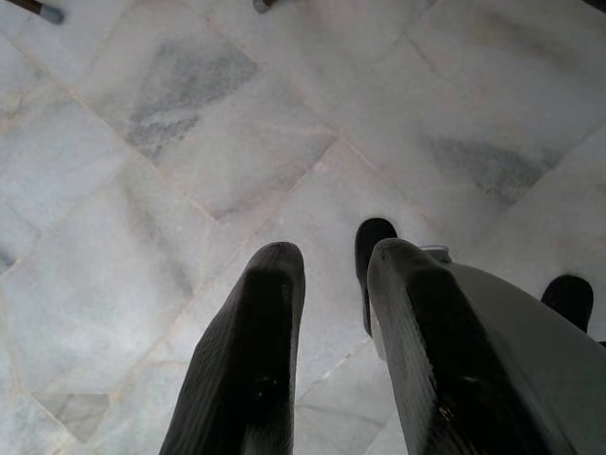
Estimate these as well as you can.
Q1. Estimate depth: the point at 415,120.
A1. About 626 mm.

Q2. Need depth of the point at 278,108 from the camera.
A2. About 646 mm.

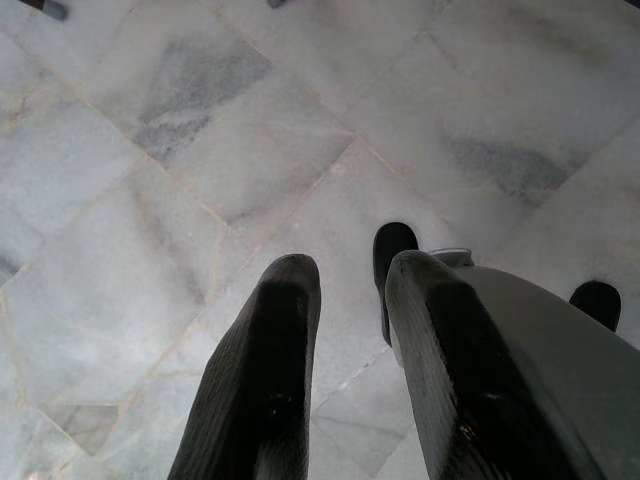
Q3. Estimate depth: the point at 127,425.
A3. About 676 mm.

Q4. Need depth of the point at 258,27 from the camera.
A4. About 643 mm.

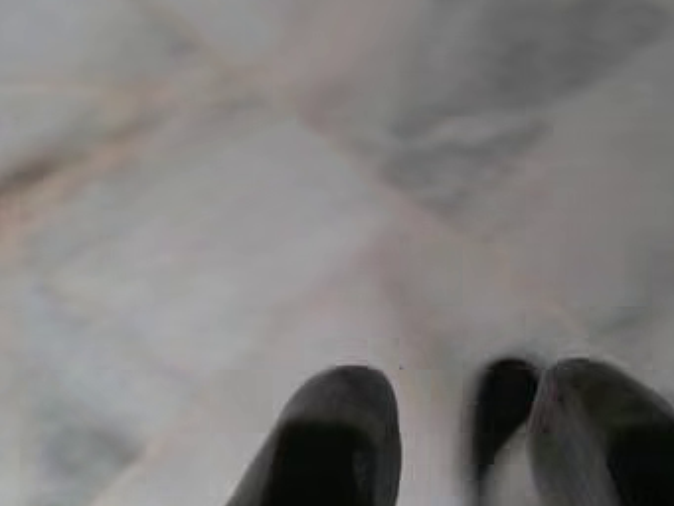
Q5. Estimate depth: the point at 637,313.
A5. About 608 mm.

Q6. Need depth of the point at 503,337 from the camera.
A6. About 615 mm.

